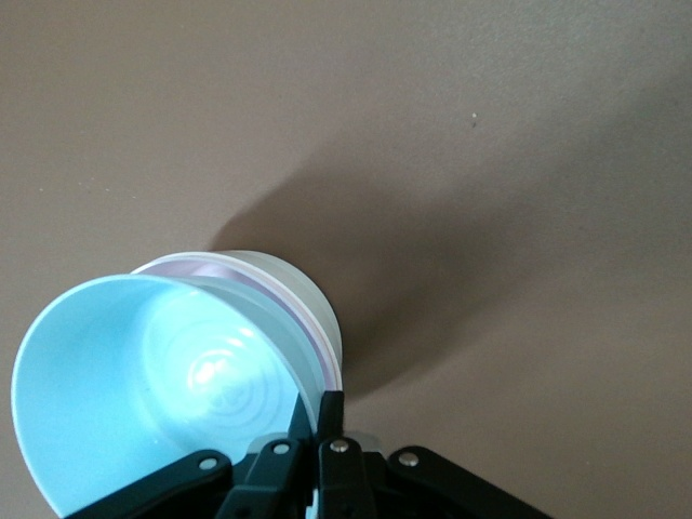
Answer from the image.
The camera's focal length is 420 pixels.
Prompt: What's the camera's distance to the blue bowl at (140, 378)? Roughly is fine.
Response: 19 centimetres

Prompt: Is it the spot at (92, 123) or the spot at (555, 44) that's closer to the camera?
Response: the spot at (555, 44)

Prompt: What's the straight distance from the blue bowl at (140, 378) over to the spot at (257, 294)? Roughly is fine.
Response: 8 centimetres

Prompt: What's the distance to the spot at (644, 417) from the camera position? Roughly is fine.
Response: 20 centimetres

